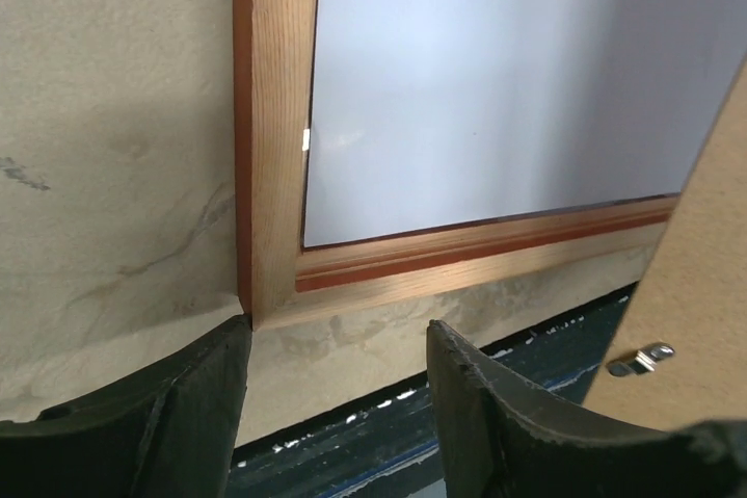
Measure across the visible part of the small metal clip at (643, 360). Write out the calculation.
Physical span ~ 2.3 cm
Endpoints: (612, 375), (672, 348)
Span in the image = sqrt((672 - 612)**2 + (375 - 348)**2) = 66 px
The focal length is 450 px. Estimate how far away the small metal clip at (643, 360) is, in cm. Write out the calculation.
Depth = focal length * physical span / span in the image = 450 * 2.3 / 66 = 15.7 cm
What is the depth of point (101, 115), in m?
0.11
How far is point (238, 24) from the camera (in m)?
0.11
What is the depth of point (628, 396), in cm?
16.2
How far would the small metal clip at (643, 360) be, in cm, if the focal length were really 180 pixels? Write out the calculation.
Depth = focal length * physical span / span in the image = 180 * 2.3 / 66 = 6.3 cm
